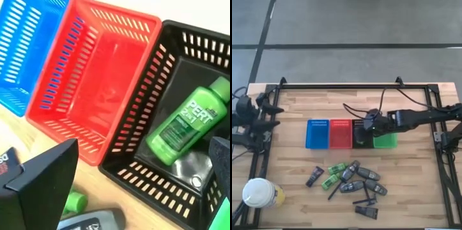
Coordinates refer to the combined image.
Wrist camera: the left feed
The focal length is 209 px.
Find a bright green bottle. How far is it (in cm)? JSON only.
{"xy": [193, 120], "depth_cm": 19.4}
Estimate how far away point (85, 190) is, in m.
0.268
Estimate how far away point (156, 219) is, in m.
0.229
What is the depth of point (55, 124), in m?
0.249
